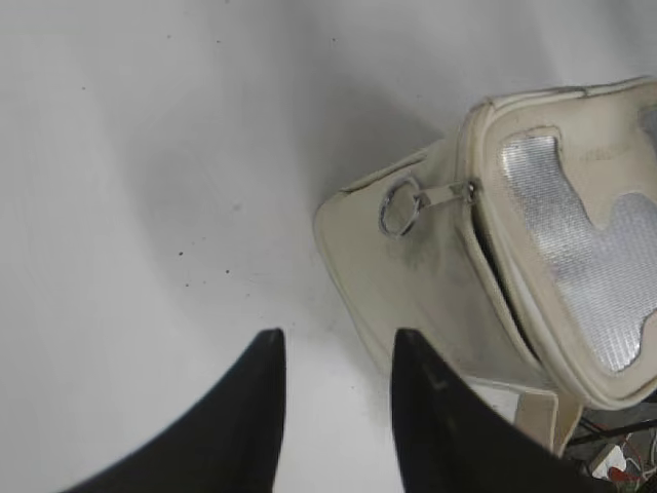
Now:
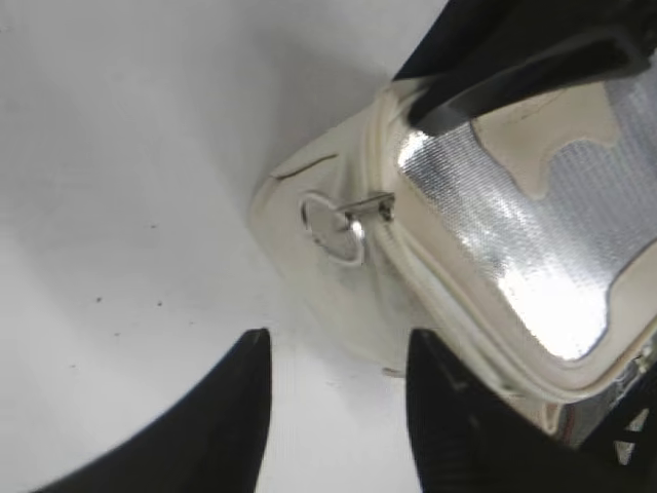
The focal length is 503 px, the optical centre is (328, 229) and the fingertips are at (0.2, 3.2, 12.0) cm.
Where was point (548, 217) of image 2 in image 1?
[606, 247]
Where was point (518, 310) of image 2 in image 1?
[575, 316]
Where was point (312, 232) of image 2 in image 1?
[385, 221]
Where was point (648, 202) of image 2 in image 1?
out of view
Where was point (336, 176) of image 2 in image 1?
[424, 171]
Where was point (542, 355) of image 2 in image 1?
[589, 361]
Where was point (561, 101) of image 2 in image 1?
[627, 157]
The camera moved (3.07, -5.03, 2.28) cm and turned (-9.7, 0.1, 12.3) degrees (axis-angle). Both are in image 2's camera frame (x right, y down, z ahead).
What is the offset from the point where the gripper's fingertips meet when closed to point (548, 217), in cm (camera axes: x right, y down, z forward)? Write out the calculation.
Same point in image 1: (606, 247)
Lens distortion: small
With the camera's turn undone = (606, 247) rotated by (9.7, -0.1, -12.3) degrees = (598, 101)
Parallax in y = 101 − 217 = -116 px
Pixels from centre = 101 − 229 = -128 px
Depth = (focal length × move down − pixels from centre × move ahead) ÷ parallax = (503 × (-5.03) − (-128) × 2.28) ÷ (-116) = (-2530.09 − (-291.84)) ÷ (-116) = -2238.25 ÷ (-116) = 19.3 cm
Right of the camera = (x − centre x) × depth ÷ focal length = (548 − 328) × 19.3 ÷ 503 = 8.4 cm
Down from the camera = (y − centre y) × depth ÷ focal length = (217 − 229) × 19.3 ÷ 503 = -0.5 cm
From the fingertips = (right, down, depth) − fingertips = (8.4, -0.5, 19.3) − (0.2, 3.2, 12.0) = (8.2, -3.7, 7.3) cm
Between the fingers? no
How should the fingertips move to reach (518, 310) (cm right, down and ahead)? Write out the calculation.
Same point in image 1: (575, 316)
Lens distortion: small
With the camera's turn undone = (575, 316) rotated by (9.7, -0.1, -12.3) degrees = (576, 177)
Parallax in y = 177 − 310 = -133 px
Pixels from centre = 177 − 229 = -52 px
Depth = (focal length × move down − pixels from centre × move ahead) ÷ parallax = (503 × (-5.03) − (-52) × 2.28) ÷ (-133) = (-2530.09 − (-118.56)) ÷ (-133) = -2411.53 ÷ (-133) = 18.1 cm
Right of the camera = (x − centre x) × depth ÷ focal length = (518 − 328) × 18.1 ÷ 503 = 6.8 cm
Down from the camera = (y − centre y) × depth ÷ focal length = (310 − 229) × 18.1 ÷ 503 = 2.9 cm
From the fingertips = (right, down, depth) − fingertips = (6.8, 2.9, 18.1) − (0.2, 3.2, 12.0) = (6.6, -0.3, 6.1) cm
Between the fingers? no
